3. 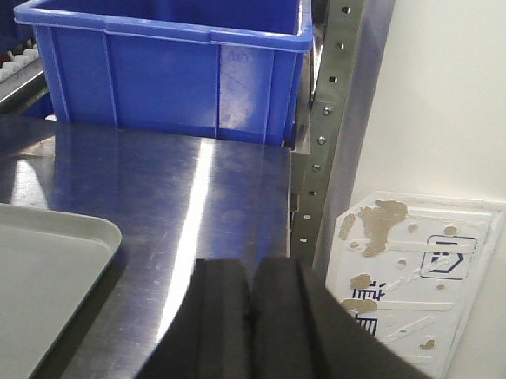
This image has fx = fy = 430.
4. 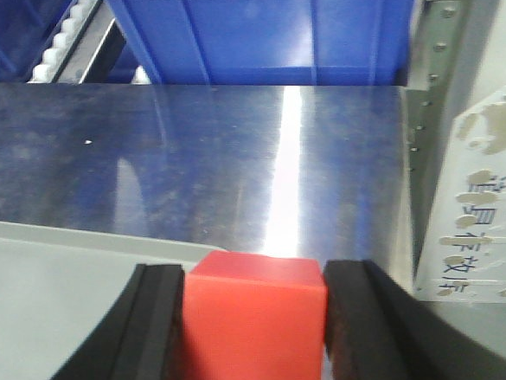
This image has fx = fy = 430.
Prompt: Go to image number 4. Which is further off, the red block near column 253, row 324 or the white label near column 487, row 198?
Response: The white label

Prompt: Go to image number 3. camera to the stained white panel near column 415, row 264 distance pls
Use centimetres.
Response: 86cm

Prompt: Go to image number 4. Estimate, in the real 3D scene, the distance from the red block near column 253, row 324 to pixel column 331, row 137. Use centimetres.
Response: 36cm

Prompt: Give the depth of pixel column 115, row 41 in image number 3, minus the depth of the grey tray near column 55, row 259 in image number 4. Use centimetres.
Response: 10cm

